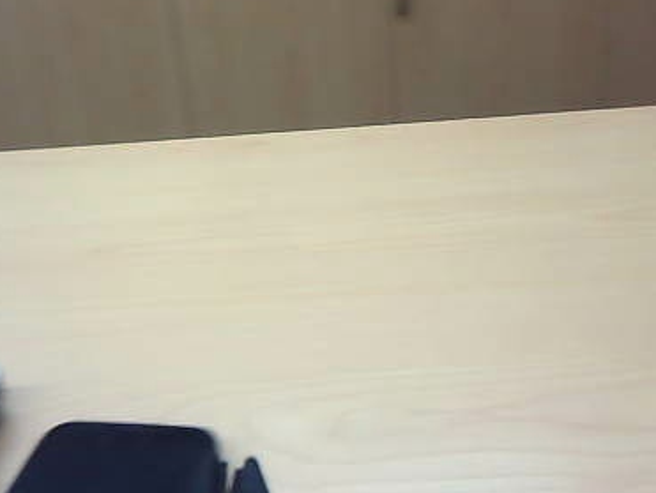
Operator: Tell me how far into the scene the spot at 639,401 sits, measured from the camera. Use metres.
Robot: 0.381
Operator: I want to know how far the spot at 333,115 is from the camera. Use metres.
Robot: 1.960
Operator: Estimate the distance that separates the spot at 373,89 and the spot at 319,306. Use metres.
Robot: 1.530
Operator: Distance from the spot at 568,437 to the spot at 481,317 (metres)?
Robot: 0.099
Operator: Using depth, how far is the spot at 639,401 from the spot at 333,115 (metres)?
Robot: 1.632
